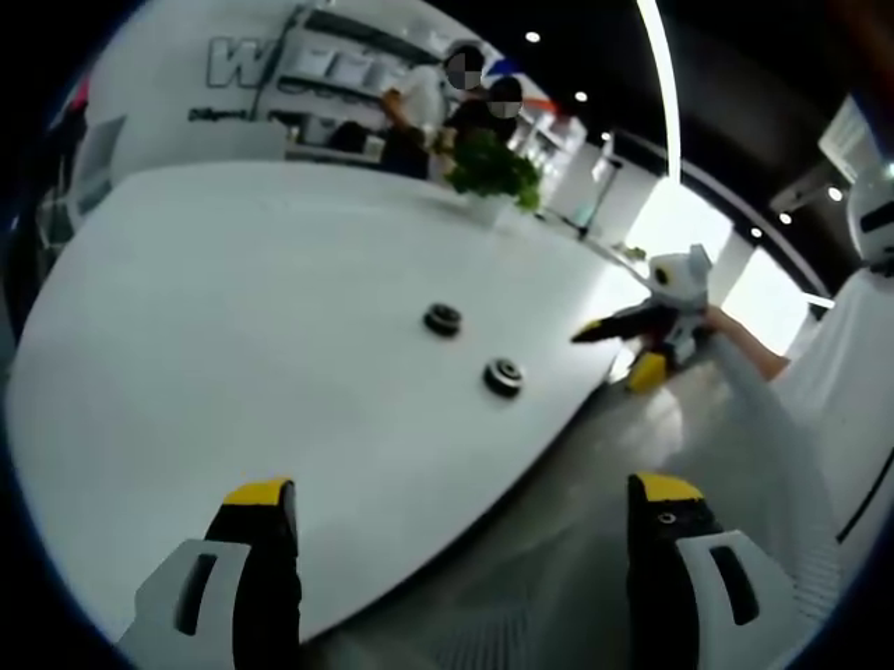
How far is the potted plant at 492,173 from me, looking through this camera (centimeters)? Approximately 80.0 cm.
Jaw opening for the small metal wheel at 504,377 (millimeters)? Approximately 39 mm.
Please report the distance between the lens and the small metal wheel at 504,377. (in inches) Approximately 11.4 in.
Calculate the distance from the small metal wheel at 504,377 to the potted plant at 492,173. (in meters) Approximately 0.756 m.
